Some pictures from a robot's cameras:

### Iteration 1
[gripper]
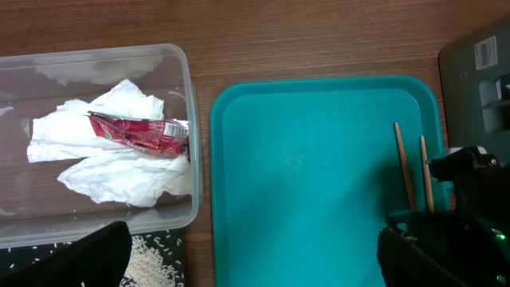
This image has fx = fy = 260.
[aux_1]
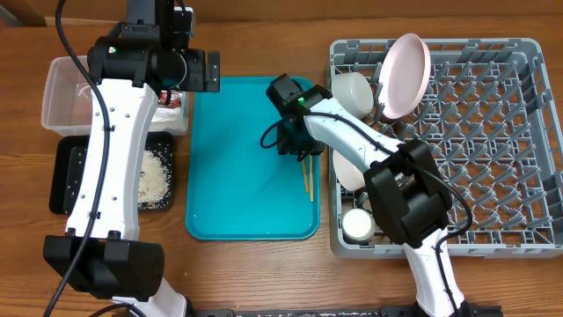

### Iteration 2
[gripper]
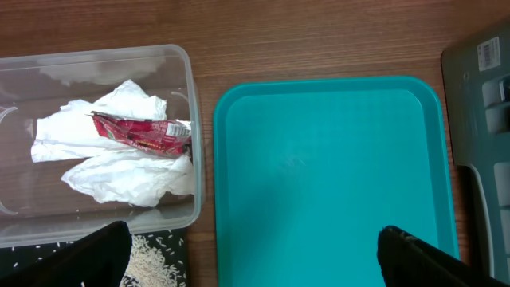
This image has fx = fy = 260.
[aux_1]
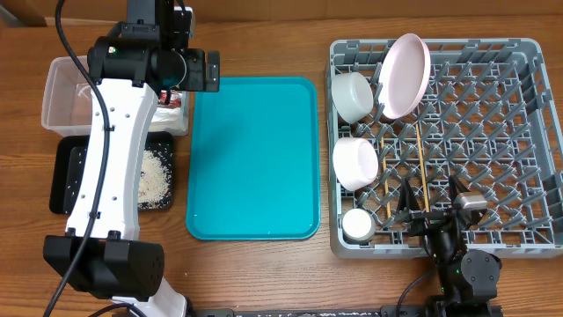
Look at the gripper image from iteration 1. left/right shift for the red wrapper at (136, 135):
148 millimeters left
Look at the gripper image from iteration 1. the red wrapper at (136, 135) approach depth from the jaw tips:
220 millimeters
